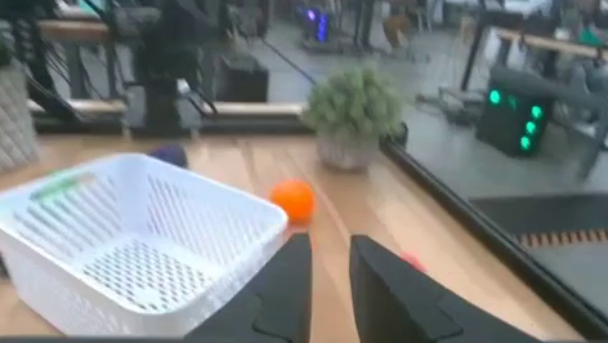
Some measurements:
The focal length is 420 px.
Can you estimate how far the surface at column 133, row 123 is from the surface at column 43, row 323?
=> 42.1 cm
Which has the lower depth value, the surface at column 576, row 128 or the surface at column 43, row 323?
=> The surface at column 43, row 323
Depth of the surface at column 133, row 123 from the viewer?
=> 67.0 cm
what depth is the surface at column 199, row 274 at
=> 37.6 cm
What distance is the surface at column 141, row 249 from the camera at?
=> 40.1 cm
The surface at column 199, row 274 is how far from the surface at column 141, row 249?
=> 7.1 cm
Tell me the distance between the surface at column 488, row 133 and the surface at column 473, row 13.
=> 138.5 cm
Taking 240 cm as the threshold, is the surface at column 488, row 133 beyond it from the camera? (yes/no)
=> Yes
